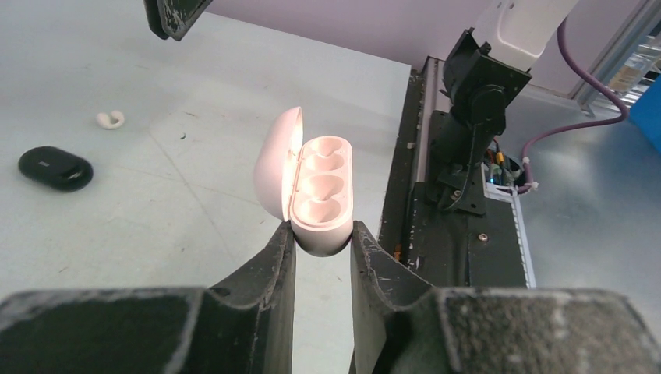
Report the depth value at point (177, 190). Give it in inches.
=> About 13.6 in.
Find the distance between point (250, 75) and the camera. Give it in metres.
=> About 0.526 m.
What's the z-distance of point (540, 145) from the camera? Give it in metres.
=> About 0.507 m.
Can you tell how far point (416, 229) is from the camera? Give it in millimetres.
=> About 354 mm.
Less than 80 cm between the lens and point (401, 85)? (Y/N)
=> Y.
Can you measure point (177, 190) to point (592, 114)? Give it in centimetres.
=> About 70.6 cm.
